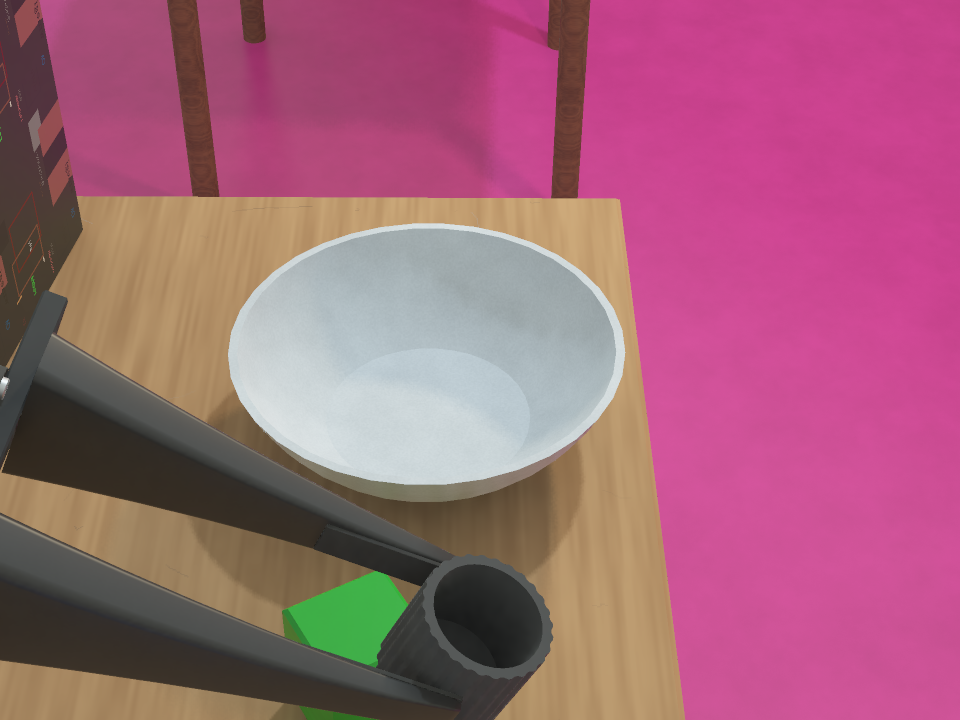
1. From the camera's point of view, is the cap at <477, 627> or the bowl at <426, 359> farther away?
the bowl
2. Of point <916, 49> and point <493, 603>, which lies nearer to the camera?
point <493, 603>
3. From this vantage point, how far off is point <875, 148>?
184.0 cm
